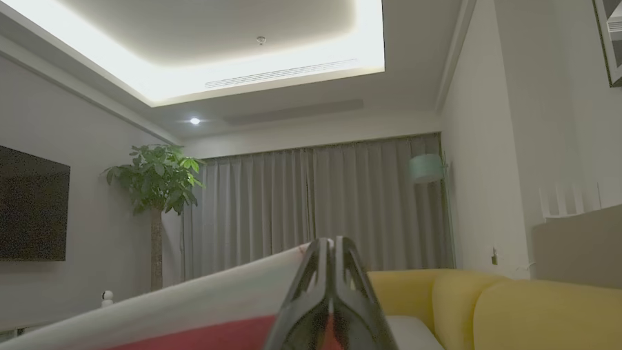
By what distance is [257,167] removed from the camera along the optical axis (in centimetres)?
397.7

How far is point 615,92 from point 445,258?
232.2cm

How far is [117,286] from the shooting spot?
293.3cm

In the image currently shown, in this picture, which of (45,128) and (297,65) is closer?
(45,128)

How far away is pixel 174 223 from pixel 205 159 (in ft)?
2.71

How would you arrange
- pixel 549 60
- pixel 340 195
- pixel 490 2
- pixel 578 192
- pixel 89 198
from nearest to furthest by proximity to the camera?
pixel 578 192 < pixel 549 60 < pixel 490 2 < pixel 89 198 < pixel 340 195

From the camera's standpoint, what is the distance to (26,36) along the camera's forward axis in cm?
238.1

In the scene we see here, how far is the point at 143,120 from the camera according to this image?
11.797ft

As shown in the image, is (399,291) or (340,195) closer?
(399,291)

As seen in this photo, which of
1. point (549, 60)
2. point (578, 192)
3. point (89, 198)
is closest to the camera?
point (578, 192)

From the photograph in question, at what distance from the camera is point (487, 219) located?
2.04 meters

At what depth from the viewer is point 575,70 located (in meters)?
1.52

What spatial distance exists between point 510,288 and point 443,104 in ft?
8.85

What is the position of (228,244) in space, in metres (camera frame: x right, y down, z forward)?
(-0.925, 0.785, 3.798)

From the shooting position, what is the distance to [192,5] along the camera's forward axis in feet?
8.18

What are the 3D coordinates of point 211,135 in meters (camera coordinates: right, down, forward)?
(-1.162, -0.446, 4.136)

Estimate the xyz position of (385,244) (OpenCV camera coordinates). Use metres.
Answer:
(0.772, 0.718, 3.420)

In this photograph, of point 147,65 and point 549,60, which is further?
point 147,65

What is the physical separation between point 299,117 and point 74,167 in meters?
2.14

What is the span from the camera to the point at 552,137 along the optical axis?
1.52m

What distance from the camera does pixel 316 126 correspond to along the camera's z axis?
12.750ft

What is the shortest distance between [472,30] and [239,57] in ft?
6.00

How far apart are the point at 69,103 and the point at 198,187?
1253mm
